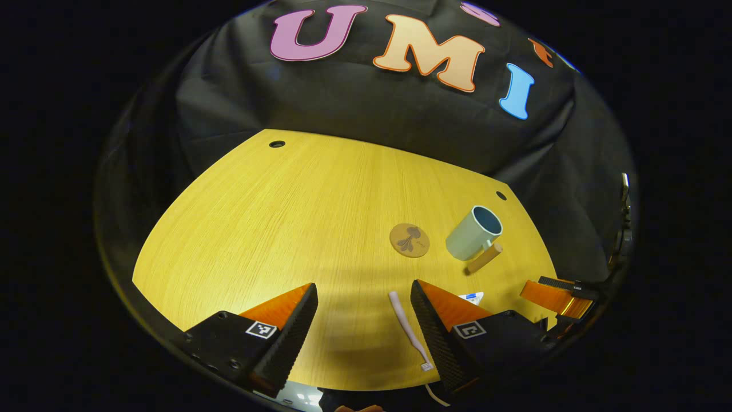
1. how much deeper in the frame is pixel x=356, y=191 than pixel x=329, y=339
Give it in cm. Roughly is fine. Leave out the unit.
22
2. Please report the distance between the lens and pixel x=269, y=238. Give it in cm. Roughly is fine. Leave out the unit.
27
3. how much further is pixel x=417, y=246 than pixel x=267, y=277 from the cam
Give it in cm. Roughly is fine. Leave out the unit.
10
